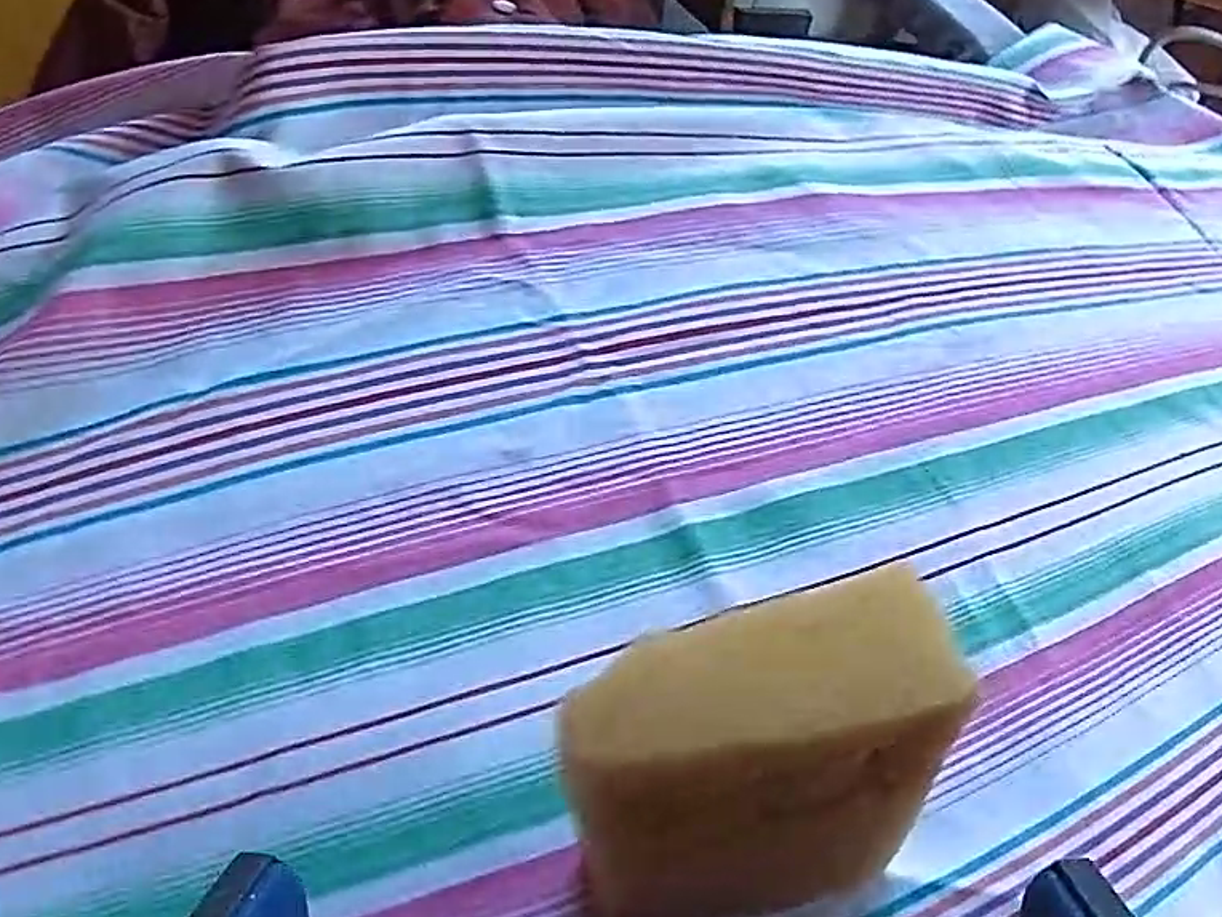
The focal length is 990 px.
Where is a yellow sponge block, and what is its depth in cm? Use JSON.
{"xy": [768, 741], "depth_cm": 15.3}
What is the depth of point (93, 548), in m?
0.204
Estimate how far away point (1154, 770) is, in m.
0.231
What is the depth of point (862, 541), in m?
0.254
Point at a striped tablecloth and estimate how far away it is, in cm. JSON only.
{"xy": [189, 493], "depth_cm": 21.8}
